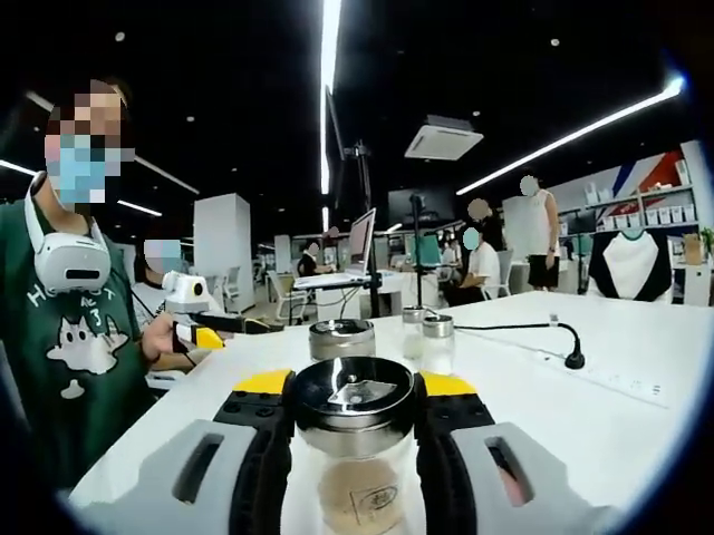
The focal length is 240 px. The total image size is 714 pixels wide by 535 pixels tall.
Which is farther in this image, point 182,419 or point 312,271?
point 312,271

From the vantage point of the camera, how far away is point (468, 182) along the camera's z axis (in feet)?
13.825

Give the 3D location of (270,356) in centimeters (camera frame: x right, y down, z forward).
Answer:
(-16.5, 17.5, 42.5)

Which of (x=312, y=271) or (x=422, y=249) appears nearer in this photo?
(x=422, y=249)

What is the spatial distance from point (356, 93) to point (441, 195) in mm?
1414

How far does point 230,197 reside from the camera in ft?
11.614

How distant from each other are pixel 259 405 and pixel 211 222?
422.5cm

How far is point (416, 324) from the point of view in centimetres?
37.6

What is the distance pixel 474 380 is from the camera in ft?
0.887

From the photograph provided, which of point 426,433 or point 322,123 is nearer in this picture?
point 426,433

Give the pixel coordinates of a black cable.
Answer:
[524, 328]

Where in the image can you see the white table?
(625,401)

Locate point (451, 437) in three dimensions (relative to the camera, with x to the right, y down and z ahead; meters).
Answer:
(0.028, 0.050, 0.051)

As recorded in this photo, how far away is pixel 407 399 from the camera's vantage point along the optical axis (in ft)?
0.263

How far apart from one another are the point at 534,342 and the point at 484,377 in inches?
7.01

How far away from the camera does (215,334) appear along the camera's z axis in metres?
0.267

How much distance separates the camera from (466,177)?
4223mm

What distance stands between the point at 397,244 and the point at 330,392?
4.858 metres

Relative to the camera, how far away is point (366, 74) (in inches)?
67.52
